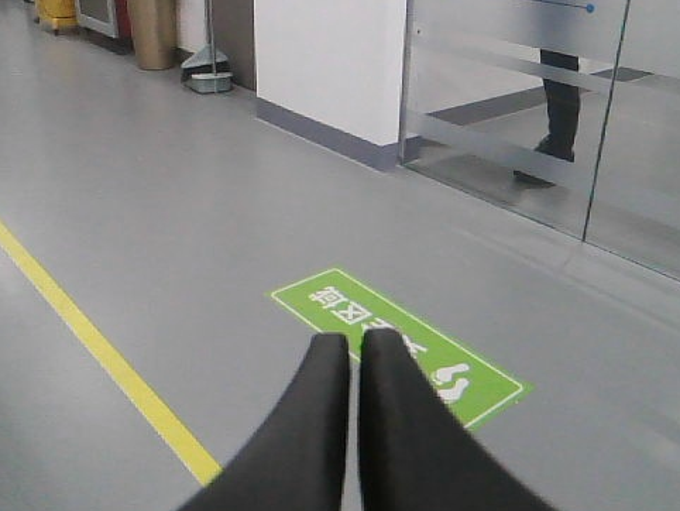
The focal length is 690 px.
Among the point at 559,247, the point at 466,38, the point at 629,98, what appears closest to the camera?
the point at 629,98

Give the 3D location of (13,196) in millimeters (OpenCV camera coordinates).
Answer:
(-1199, -218, 2601)

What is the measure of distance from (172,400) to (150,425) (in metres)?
0.087

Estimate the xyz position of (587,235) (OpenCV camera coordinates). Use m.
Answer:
(0.859, -0.072, 2.411)

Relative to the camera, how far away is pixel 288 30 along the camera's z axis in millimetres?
3162

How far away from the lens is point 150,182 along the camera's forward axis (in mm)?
2769

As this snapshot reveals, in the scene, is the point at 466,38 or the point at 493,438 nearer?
the point at 493,438

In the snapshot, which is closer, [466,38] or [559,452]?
[559,452]

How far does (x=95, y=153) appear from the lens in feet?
9.928

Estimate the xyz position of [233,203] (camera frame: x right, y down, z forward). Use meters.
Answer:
(-0.399, -0.194, 2.614)

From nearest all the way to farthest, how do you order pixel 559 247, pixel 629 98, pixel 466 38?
pixel 629 98 → pixel 559 247 → pixel 466 38

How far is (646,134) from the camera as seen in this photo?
2.150m

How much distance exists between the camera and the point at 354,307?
2011 millimetres

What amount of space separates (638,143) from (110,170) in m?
2.001

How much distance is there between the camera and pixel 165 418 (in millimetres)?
1584

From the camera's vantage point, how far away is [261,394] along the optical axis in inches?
65.41

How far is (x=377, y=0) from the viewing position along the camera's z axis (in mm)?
2693

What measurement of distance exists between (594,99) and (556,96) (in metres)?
0.148

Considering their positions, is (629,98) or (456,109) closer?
(629,98)

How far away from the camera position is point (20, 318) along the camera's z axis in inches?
75.27

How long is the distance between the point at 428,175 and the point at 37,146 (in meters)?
1.718

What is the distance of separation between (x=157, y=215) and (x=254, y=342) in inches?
34.29

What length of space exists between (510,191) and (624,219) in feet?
1.522
